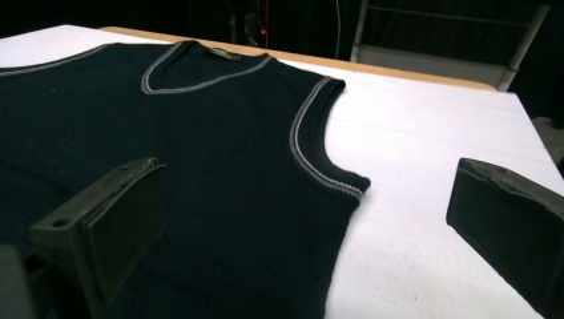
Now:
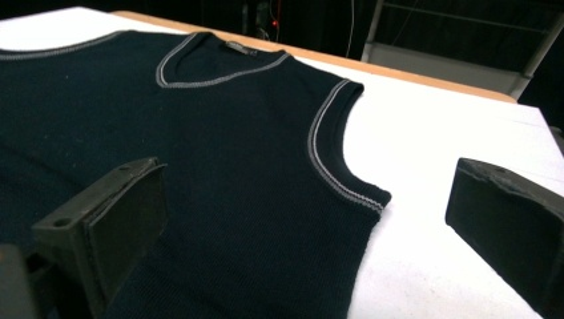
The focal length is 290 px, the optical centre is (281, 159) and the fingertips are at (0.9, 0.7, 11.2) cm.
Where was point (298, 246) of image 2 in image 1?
[279, 233]
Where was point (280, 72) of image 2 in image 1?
[263, 74]
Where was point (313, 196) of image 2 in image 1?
[294, 186]
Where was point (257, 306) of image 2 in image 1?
[238, 290]
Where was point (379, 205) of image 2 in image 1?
[358, 190]
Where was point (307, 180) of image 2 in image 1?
[289, 171]
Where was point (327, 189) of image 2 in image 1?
[308, 179]
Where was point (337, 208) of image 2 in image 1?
[317, 195]
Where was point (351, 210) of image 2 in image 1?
[331, 197]
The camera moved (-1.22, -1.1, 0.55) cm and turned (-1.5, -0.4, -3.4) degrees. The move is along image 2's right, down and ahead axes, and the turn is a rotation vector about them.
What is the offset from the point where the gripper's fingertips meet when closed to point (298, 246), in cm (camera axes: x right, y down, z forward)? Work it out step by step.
In image 1: (279, 233)
Lens distortion: small
Corrected for the turn = (279, 233) rotated by (1.5, 0.4, 3.4) degrees = (277, 225)
Shift in x = 277 − 298 = -21 px
Pixels from centre = 277 − 281 = -4 px
Depth = (focal length × move right − pixels from centre × move ahead) ÷ shift = (290 × (-1.22) − (-4) × 0.55) ÷ (-21) = (-353.8 − (-2.2)) ÷ (-21) = -351.6 ÷ (-21) = 16.7 cm
Right of the camera = (x − centre x) × depth ÷ focal length = (298 − 281) × 16.7 ÷ 290 = 1.0 cm
Down from the camera = (y − centre y) × depth ÷ focal length = (246 − 159) × 16.7 ÷ 290 = 5.0 cm
Offset = (right, down, depth) − fingertips = (1.0, 5.0, 16.7) − (0.9, 0.7, 11.2) = (0.1, 4.3, 5.5) cm
Between the fingers? no
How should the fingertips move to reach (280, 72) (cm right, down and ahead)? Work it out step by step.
In image 1: (263, 74)
Lens distortion: small
Corrected for the turn = (263, 74) rotated by (1.5, 0.4, 3.4) degrees = (270, 65)
Shift in x = 270 − 280 = -10 px
Pixels from centre = 270 − 281 = -11 px
Depth = (focal length × move right − pixels from centre × move ahead) ÷ shift = (290 × (-1.22) − (-11) × 0.55) ÷ (-10) = (-353.8 − (-6.05)) ÷ (-10) = -347.75 ÷ (-10) = 34.8 cm
Right of the camera = (x − centre x) × depth ÷ focal length = (280 − 281) × 34.8 ÷ 290 = -0.1 cm
Down from the camera = (y − centre y) × depth ÷ focal length = (72 − 159) × 34.8 ÷ 290 = -10.4 cm
Offset = (right, down, depth) − fingertips = (-0.1, -10.4, 34.8) − (0.9, 0.7, 11.2) = (-1.0, -11.1, 23.6) cm
Between the fingers? no
